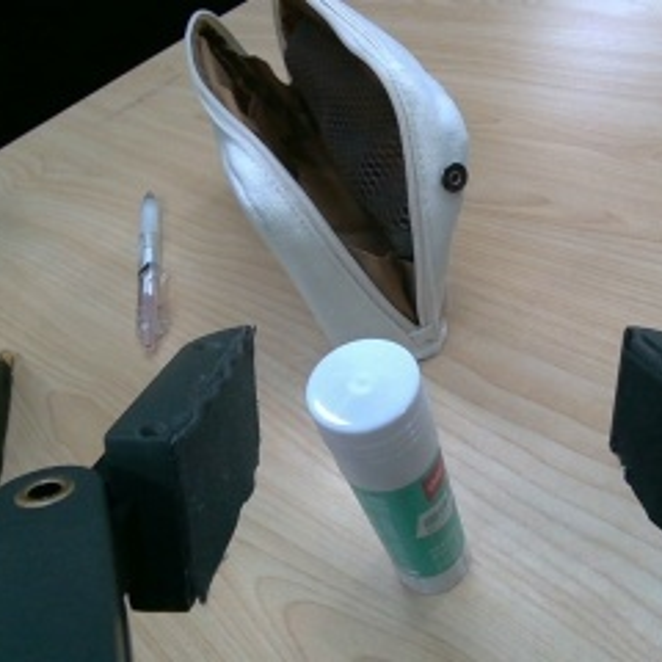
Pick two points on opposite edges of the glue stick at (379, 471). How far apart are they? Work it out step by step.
Real span ≈ 2.1 cm
Opposite edges: (348, 480), (438, 455)
Apparent span = √((438 − 348)² + (480 − 455)²) = 93 px
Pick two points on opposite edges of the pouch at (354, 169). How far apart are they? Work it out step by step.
Real span ≈ 7.7 cm
Opposite edges: (244, 209), (465, 129)
Apparent span = √((465 − 244)² + (209 − 129)²) = 235 px
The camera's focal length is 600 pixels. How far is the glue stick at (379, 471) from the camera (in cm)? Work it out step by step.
Distance = focal length × real span ÷ apparent span = 600 × 2.1 ÷ 93 = 13.5 cm
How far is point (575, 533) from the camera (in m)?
0.192
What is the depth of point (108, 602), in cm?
5.1
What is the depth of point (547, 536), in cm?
19.3
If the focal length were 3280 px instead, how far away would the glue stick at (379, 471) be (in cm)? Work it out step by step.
Distance = focal length × real span ÷ apparent span = 3280 × 2.1 ÷ 93 = 74.1 cm
